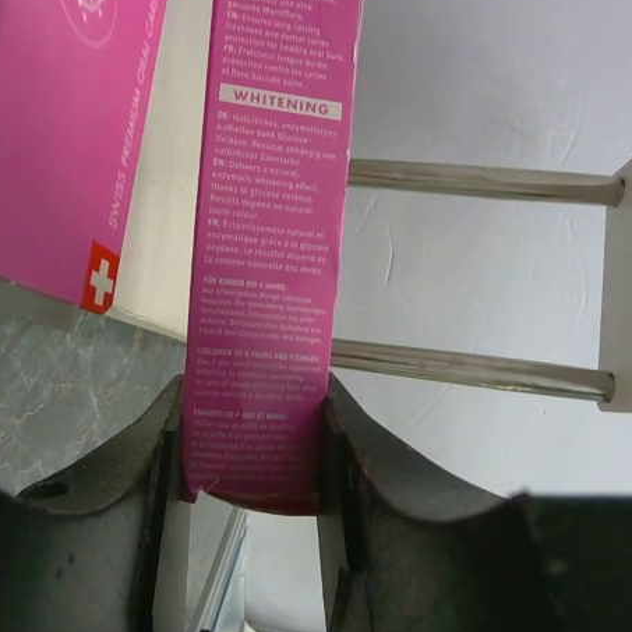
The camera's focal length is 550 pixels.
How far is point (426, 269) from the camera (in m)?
0.607
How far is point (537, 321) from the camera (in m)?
0.607
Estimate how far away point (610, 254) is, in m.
0.444
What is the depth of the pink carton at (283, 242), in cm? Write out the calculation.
Physical span ≈ 2.9 cm
Opposite edges: (196, 235), (339, 247)
Span in pixels = sqrt((339 - 196)^2 + (247 - 235)^2) = 144 px
Depth = focal length * physical span / span in pixels = 550 * 2.9 / 144 = 11.1 cm
